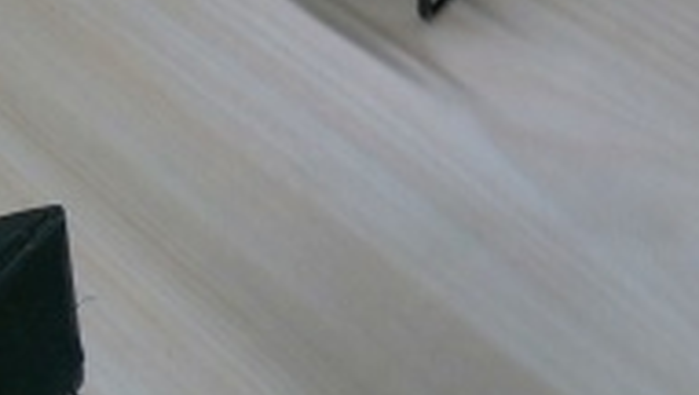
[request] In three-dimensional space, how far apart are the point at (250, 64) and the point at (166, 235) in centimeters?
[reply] 6.4 cm
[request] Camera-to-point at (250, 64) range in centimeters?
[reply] 26.5 cm
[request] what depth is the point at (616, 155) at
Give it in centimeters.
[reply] 24.0 cm
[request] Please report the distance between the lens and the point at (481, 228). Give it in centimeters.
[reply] 23.6 cm
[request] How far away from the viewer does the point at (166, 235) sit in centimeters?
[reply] 24.4 cm
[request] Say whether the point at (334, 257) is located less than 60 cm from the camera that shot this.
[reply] yes
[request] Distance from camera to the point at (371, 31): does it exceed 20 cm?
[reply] yes
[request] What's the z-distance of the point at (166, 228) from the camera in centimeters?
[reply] 24.5 cm
